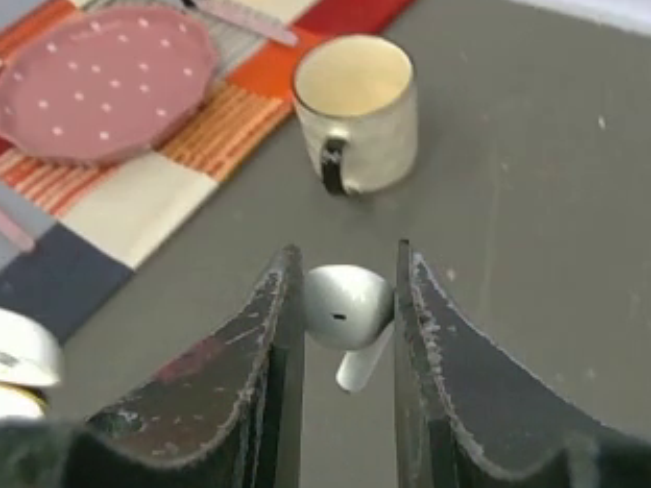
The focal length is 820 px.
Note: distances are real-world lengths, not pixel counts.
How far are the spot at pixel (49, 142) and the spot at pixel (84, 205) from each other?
0.078 m
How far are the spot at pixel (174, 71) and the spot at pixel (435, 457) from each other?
0.688 m
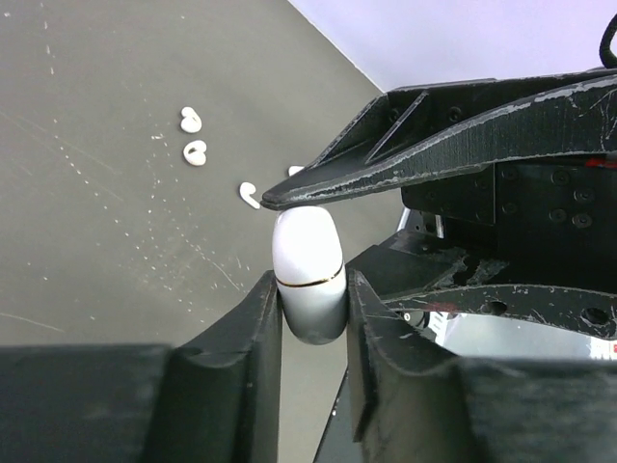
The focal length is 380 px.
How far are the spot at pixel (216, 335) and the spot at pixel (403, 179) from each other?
0.081 m
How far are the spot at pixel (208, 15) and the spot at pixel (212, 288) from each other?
0.342 m
